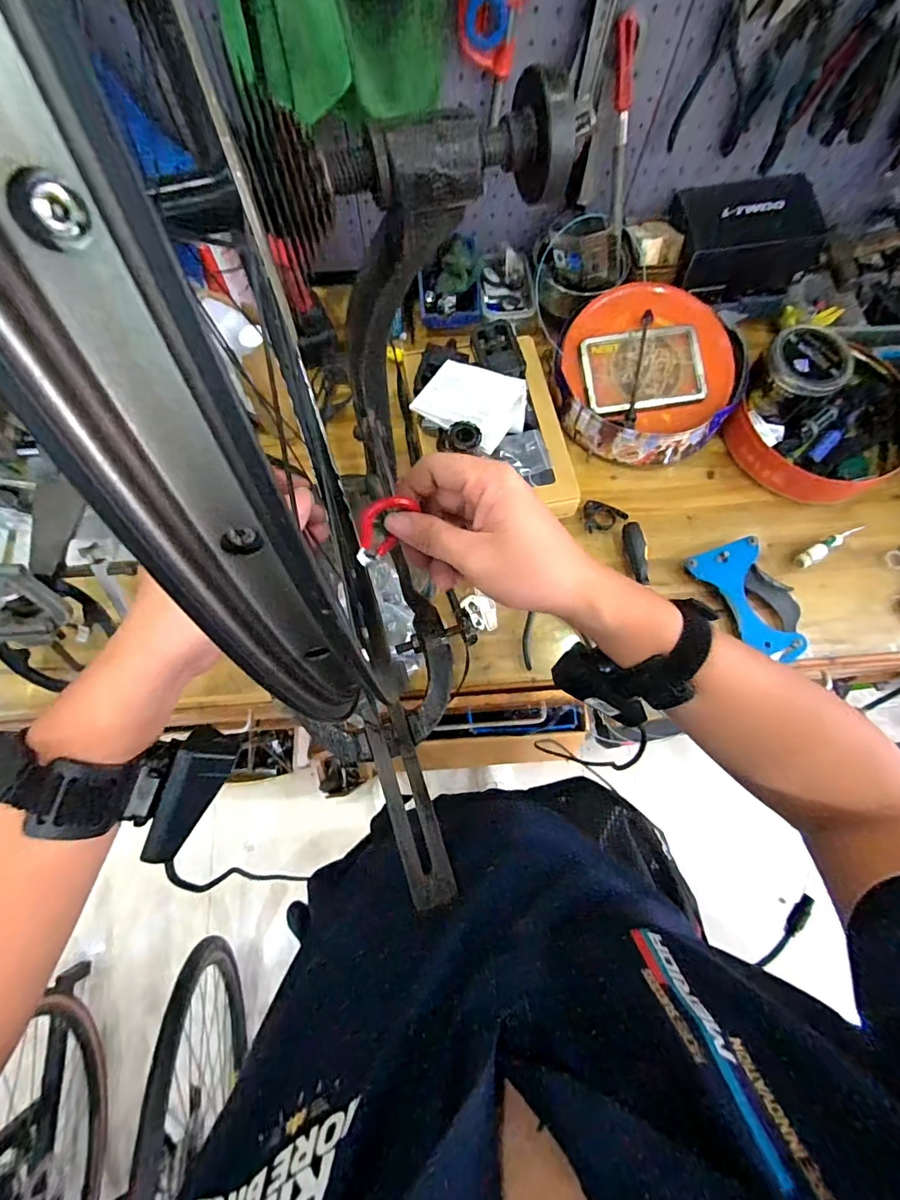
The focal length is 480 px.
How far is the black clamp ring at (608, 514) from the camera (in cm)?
75.9
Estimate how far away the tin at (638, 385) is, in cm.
76.8
